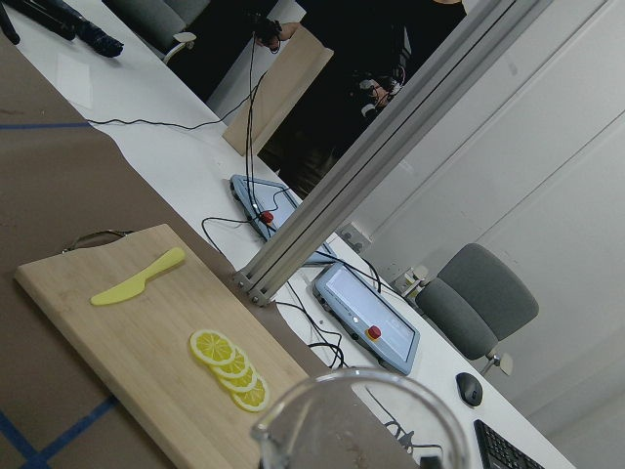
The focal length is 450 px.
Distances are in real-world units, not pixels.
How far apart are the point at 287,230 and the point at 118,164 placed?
312 mm

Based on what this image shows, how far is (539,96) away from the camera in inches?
86.33

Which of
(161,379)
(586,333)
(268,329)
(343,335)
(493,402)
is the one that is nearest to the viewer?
(161,379)

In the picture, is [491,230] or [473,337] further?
[491,230]

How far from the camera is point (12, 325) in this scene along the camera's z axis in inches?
17.37

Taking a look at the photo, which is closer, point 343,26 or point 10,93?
point 10,93

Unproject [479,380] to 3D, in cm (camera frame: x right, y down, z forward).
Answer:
(47.9, 42.8, 131.0)

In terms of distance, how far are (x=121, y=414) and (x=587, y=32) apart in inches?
95.92

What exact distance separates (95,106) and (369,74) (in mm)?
729

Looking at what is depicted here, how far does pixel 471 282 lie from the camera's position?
213.0 cm

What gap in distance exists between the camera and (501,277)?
2066 millimetres

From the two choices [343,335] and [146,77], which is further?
[146,77]

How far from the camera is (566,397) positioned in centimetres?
225.4

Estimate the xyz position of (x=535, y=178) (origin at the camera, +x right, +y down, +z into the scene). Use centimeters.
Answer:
(112.6, -27.8, 229.1)

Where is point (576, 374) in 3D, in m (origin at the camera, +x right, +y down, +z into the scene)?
(1.437, 0.774, 2.462)

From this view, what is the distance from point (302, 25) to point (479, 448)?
1149 mm

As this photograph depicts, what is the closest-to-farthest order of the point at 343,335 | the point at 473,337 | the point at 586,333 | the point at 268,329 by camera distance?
the point at 268,329
the point at 343,335
the point at 473,337
the point at 586,333

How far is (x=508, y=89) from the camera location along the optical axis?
2.23 metres

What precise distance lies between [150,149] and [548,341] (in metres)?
2.33

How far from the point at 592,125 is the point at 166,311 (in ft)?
7.47

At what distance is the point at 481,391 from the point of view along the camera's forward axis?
1.21 m

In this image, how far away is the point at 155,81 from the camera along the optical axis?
1331 mm

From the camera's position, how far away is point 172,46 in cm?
241.0
